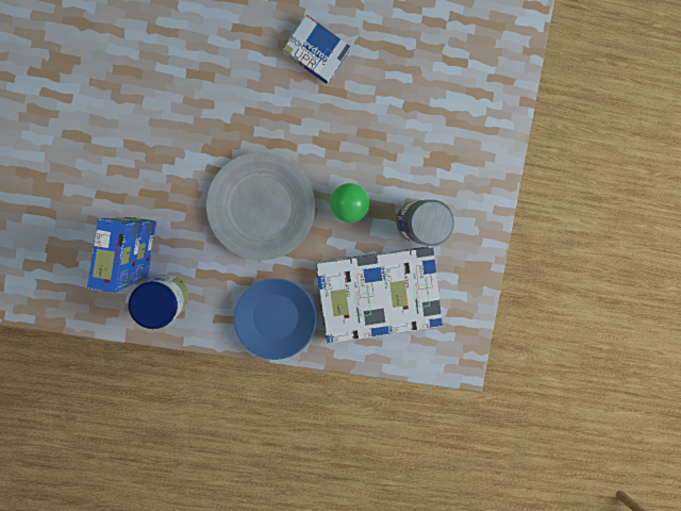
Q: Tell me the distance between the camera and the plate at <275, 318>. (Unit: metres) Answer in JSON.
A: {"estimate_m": 1.009}
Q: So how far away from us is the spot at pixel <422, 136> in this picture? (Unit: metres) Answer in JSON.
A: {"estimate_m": 1.013}
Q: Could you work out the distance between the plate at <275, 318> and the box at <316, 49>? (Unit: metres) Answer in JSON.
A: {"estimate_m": 0.460}
